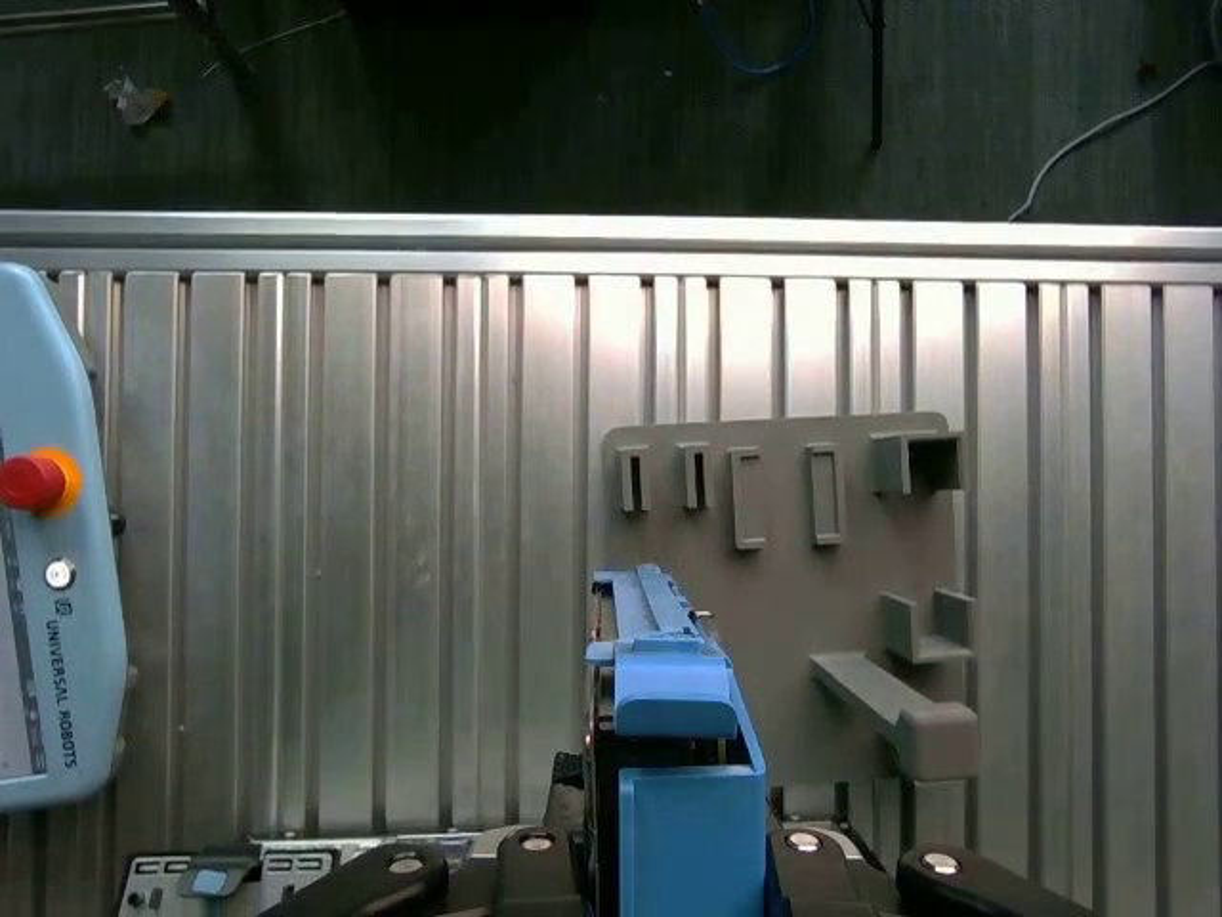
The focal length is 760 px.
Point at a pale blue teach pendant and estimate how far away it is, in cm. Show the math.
Pixel: (48, 633)
Edge pixels: (63, 323), (63, 803)
Size in pixels = 803 − 323 = 480 px
Actual size ≈ 25.8 cm
Distance from the camera = focal length × actual size / size in pixels = 760 × 25.8 / 480 = 40.9 cm
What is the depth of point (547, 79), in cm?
129.8
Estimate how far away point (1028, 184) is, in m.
1.322
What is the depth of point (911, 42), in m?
1.317
